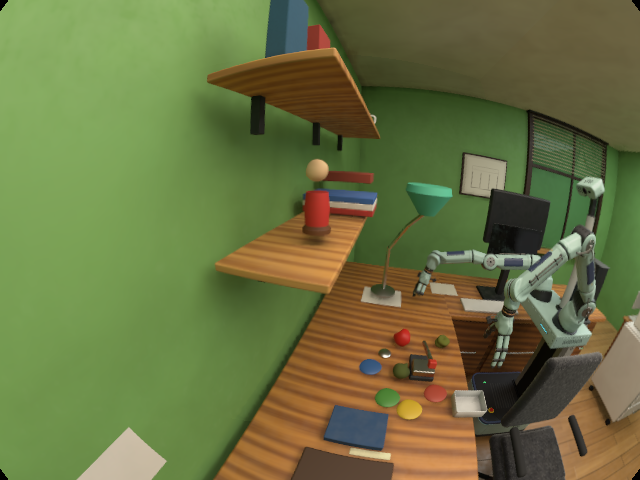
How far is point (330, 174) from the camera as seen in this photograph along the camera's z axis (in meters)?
1.21

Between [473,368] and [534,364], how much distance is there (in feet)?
1.91

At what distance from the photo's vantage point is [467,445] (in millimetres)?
533

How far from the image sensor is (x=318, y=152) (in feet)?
4.30

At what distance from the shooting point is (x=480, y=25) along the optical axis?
2.653ft

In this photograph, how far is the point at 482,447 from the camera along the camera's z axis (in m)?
0.91

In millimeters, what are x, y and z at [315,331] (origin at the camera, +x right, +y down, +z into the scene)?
(-25, 518, 1274)

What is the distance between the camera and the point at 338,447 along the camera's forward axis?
2.033 ft

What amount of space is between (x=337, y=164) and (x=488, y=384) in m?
2.08

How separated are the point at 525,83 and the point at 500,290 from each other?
201.8cm

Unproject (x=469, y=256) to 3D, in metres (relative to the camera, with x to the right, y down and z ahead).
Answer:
(0.888, 0.098, 1.214)

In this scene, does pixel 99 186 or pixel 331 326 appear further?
pixel 331 326

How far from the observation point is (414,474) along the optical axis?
476 mm

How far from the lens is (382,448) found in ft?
1.91

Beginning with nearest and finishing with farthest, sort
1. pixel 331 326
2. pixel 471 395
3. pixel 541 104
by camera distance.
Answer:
pixel 471 395 → pixel 331 326 → pixel 541 104

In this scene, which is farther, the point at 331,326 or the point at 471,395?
the point at 331,326

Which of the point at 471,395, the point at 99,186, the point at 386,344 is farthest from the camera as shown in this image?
the point at 386,344

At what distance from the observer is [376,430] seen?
2.150 feet

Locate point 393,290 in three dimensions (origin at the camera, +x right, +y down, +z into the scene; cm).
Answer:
(52.7, 36.2, 161.8)

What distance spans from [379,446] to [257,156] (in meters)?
1.08

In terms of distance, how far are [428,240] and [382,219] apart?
70.0 cm

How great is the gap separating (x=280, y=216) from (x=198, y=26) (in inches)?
29.26

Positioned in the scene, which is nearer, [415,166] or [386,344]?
[386,344]
